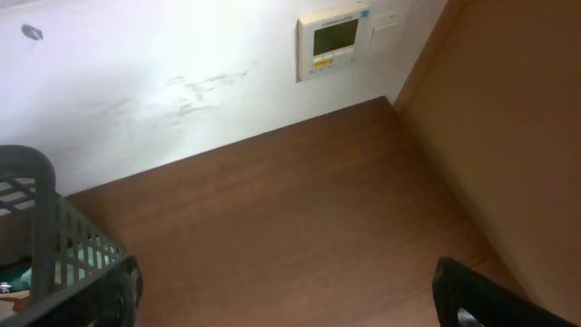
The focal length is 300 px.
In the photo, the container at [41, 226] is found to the left of the gripper.
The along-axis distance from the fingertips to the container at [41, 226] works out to 15.5 cm.
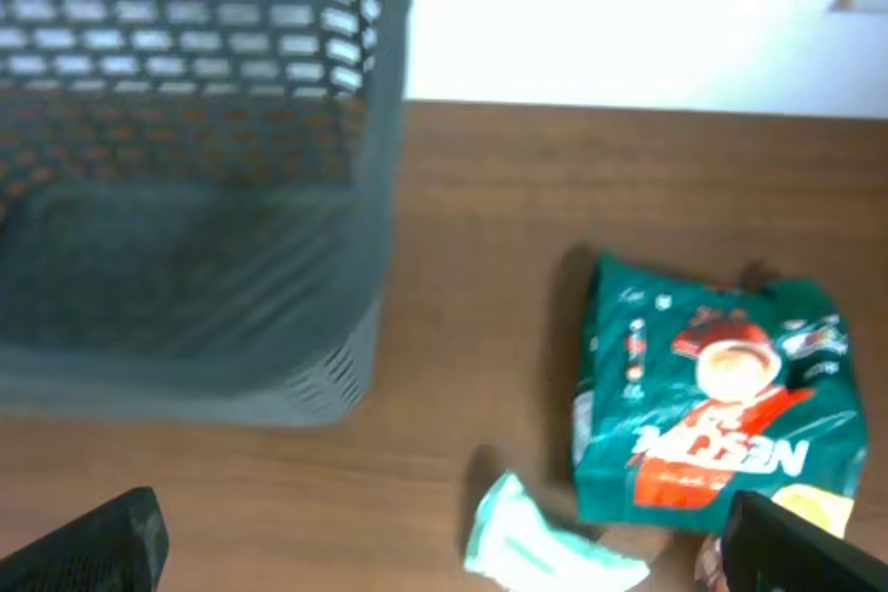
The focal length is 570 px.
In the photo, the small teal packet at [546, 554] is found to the right of the gripper.
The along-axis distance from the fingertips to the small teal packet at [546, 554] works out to 22.1 cm.
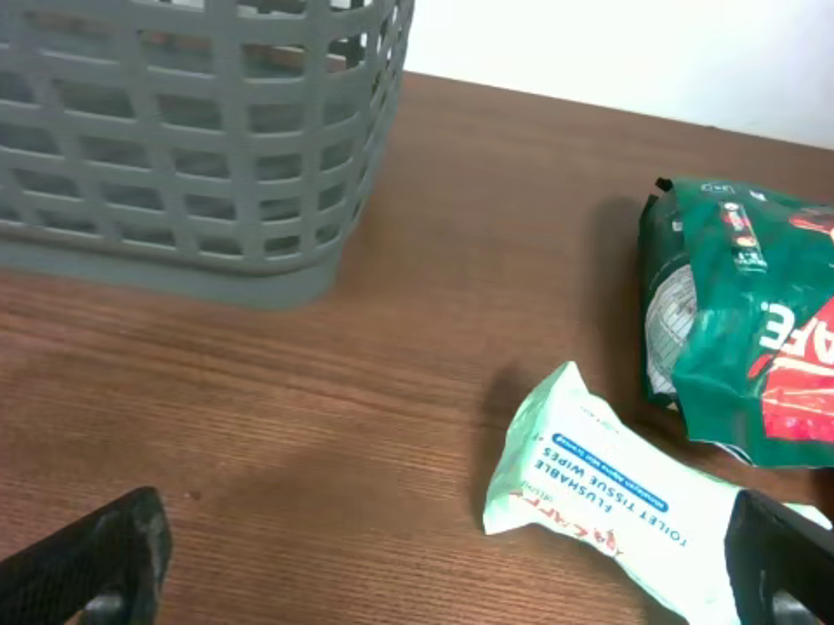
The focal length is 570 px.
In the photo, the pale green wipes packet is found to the right of the gripper.
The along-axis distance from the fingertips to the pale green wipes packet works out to 9.8 cm.
